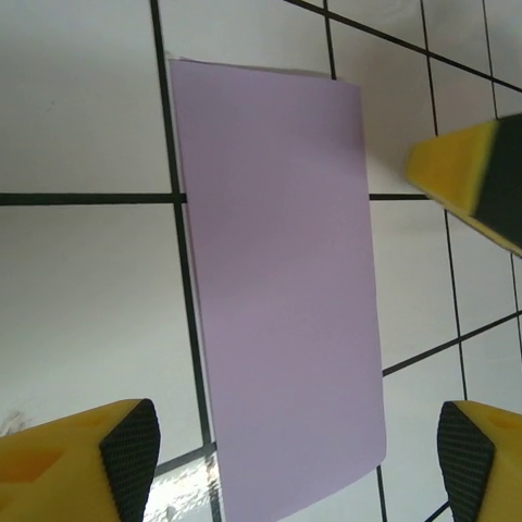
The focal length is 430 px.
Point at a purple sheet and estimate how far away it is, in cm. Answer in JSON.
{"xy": [273, 140], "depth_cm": 20.1}
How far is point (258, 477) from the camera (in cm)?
18.5
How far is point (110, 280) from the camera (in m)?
0.15
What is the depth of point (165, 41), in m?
0.17
